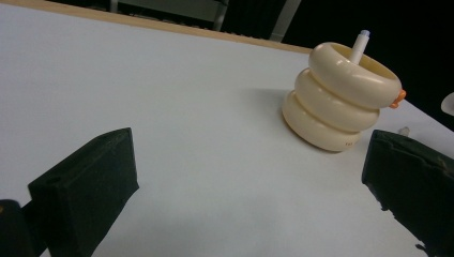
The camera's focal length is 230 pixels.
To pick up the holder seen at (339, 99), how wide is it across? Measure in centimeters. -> The real width of the holder seen at (339, 99) is roughly 9.5 cm.
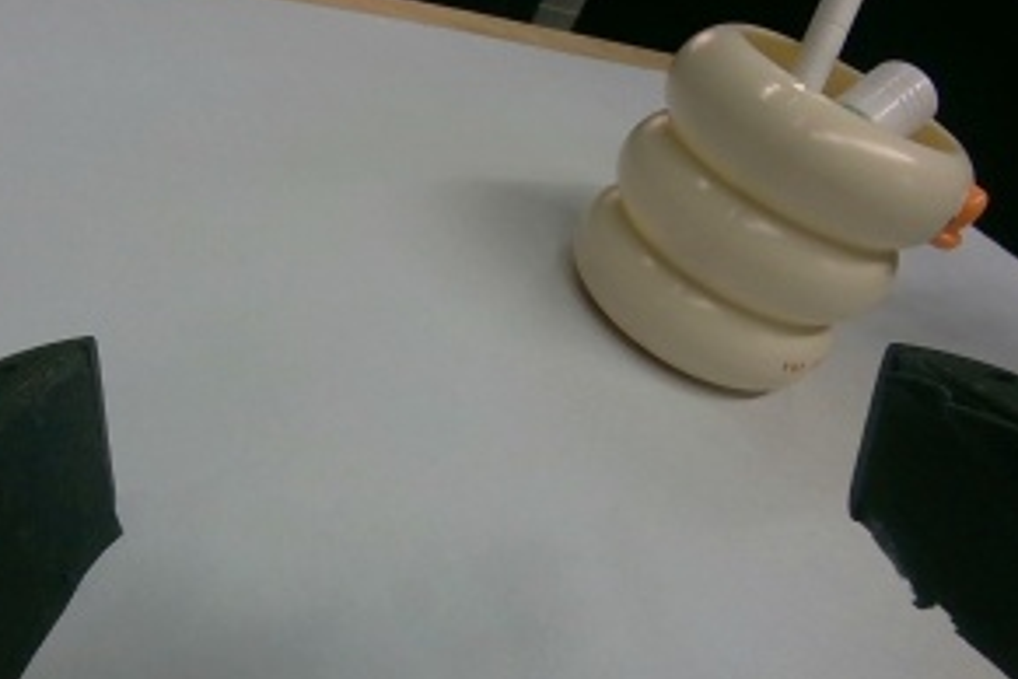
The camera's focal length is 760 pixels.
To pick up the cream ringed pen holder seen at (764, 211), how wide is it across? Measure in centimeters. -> The real width of the cream ringed pen holder seen at (764, 211) is roughly 9.6 cm.
